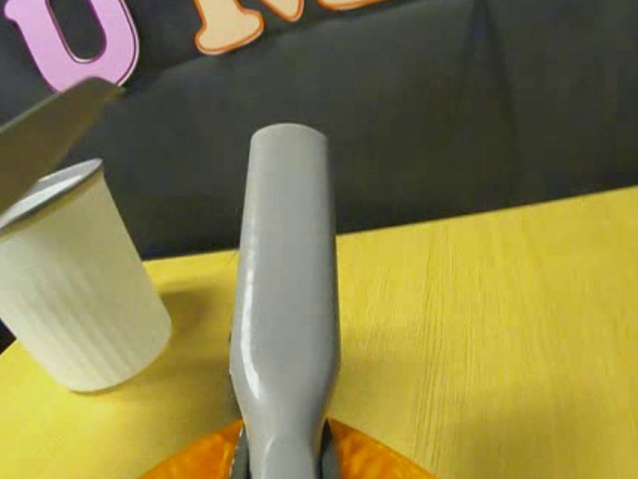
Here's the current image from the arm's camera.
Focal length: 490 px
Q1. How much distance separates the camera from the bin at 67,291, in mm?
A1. 408 mm

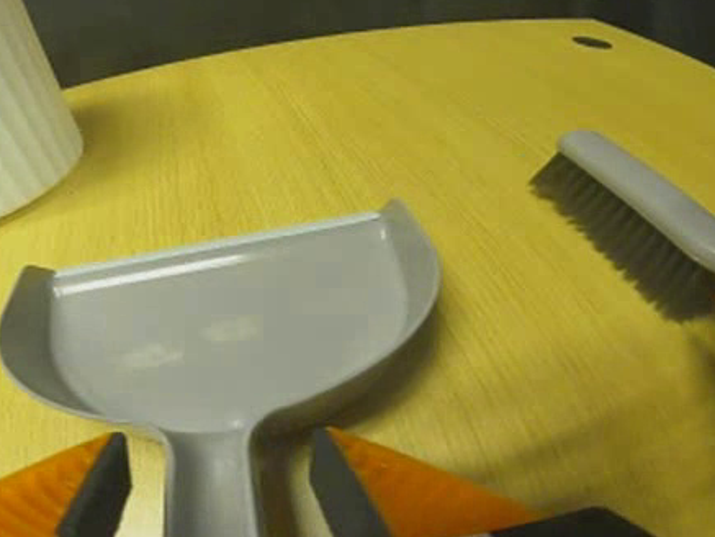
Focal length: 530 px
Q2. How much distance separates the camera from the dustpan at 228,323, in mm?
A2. 215 mm

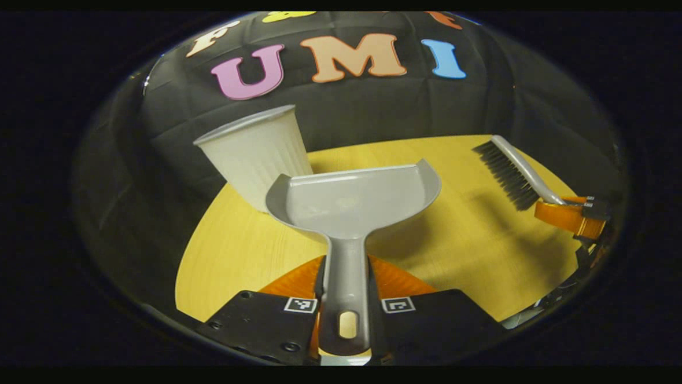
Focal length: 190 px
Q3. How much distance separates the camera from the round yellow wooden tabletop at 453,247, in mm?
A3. 224 mm

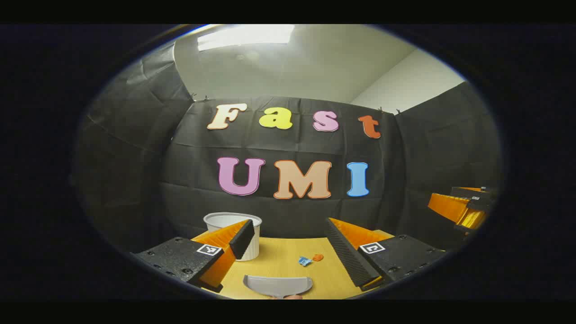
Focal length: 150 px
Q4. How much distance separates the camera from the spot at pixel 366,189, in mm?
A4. 608 mm

